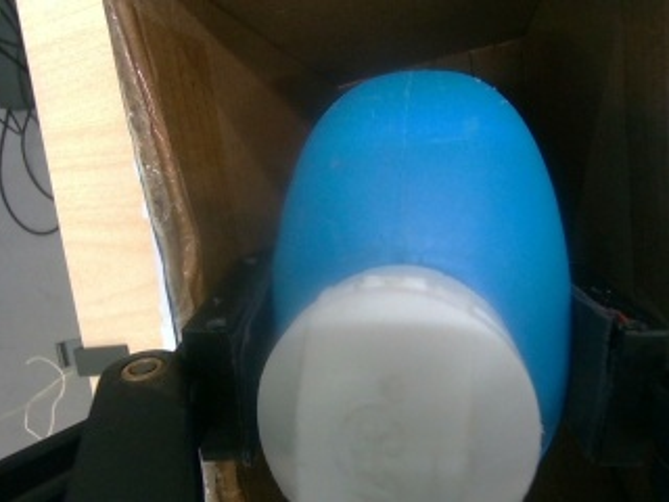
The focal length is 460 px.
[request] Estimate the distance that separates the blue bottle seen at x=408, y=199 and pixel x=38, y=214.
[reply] The vector from the blue bottle seen at x=408, y=199 to pixel x=38, y=214 has a length of 133.1 cm.
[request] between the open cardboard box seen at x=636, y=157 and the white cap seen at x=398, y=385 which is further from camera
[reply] Between the open cardboard box seen at x=636, y=157 and the white cap seen at x=398, y=385, the greater distance from the camera belongs to the open cardboard box.
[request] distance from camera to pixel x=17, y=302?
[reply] The distance between the lens and pixel x=17, y=302 is 122.2 cm.
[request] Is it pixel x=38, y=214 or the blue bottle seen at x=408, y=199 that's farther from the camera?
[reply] Of pixel x=38, y=214 and the blue bottle seen at x=408, y=199, the more distant from the viewpoint is pixel x=38, y=214.
